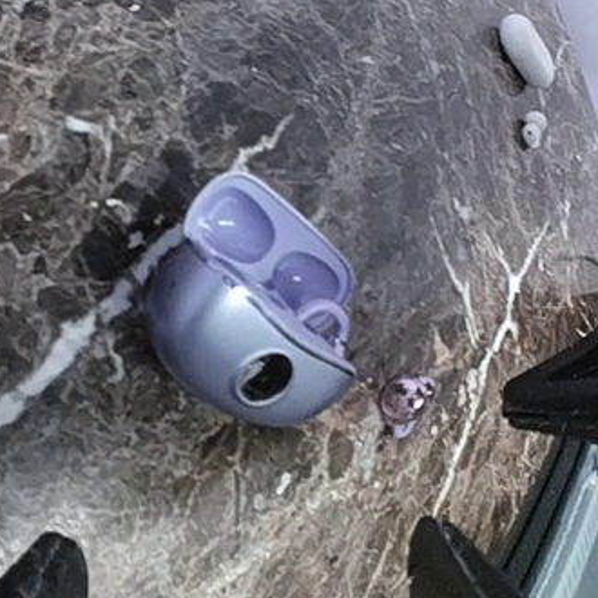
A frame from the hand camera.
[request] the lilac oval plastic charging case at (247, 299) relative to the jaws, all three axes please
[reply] left 0.000 metres; up 0.015 metres; forward 0.060 metres
